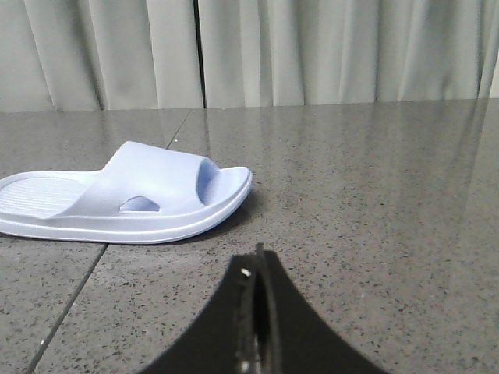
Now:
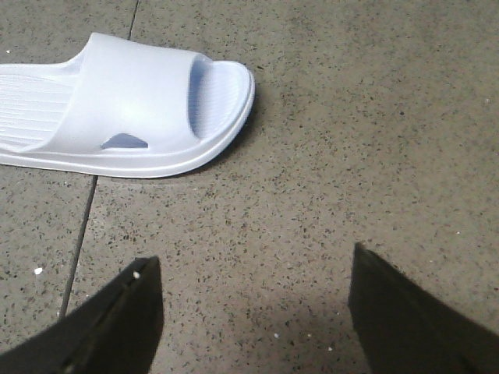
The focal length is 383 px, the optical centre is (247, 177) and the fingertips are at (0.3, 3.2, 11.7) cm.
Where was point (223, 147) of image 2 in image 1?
[225, 215]
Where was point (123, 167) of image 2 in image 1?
[134, 231]
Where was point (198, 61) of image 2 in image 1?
[207, 163]
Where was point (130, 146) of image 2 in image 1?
[144, 209]
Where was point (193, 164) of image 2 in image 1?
[198, 227]
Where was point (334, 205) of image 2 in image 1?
[329, 258]
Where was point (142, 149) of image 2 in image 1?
[154, 212]
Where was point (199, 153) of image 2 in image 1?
[203, 217]
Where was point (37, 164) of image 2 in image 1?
[56, 234]
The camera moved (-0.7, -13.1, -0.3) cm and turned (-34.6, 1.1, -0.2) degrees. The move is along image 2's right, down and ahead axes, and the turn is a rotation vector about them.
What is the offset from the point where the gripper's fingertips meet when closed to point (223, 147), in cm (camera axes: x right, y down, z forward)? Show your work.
In image 1: (225, 215)
Lens distortion: small
Corrected for the turn = (225, 215) rotated by (34.6, -1.1, 0.2) degrees = (214, -35)
Parallax in y = -35 - 147 = -182 px
Pixels from centre = -35 - 177 = -212 px
Depth = (focal length × move down - pixels from centre × move ahead) / parallax = (383 × (-13.1) - (-212) × (-0.3)) / (-182) = (-5017.3 - 63.6) / (-182) = -5080.9 / (-182) = 27.9 cm
Right of the camera = (x - centre x) × depth / focal length = (223 - 247) × 27.9 / 383 = -1.7 cm
Down from the camera = (y - centre y) × depth / focal length = (147 - 177) × 27.9 / 383 = -2.2 cm
From the fingertips = (right, down, depth) - fingertips = (-1.7, -2.2, 27.9) - (0.3, 3.2, 11.7) = (-2.0, -5.4, 16.2) cm
Between the fingers? no
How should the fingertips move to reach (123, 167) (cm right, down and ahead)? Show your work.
In image 1: (134, 231)
Lens distortion: small
Corrected for the turn = (134, 231) rotated by (34.6, -1.1, 0.2) degrees = (113, -16)
Parallax in y = -16 - 167 = -183 px
Pixels from centre = -16 - 177 = -193 px
Depth = (focal length × move down - pixels from centre × move ahead) / parallax = (383 × (-13.1) - (-193) × (-0.3)) / (-183) = (-5017.3 - 57.9) / (-183) = -5075.2 / (-183) = 27.7 cm
Right of the camera = (x - centre x) × depth / focal length = (123 - 247) × 27.7 / 383 = -9.0 cm
Down from the camera = (y - centre y) × depth / focal length = (167 - 177) × 27.7 / 383 = -0.7 cm
From the fingertips = (right, down, depth) - fingertips = (-9.0, -0.7, 27.7) - (0.3, 3.2, 11.7) = (-9.3, -3.9, 16.0) cm
Between the fingers? no
